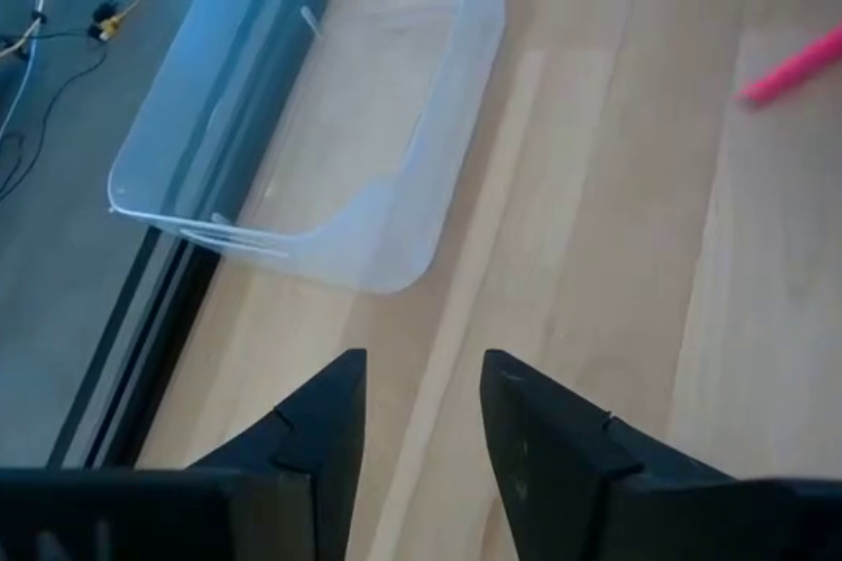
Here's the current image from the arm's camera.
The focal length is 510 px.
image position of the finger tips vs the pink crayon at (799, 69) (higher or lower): Lower.
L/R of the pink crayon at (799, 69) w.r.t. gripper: Right.
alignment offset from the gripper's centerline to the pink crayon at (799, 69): Right by 16 centimeters / up by 7 centimeters.
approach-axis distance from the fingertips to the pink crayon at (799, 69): 12 centimeters.
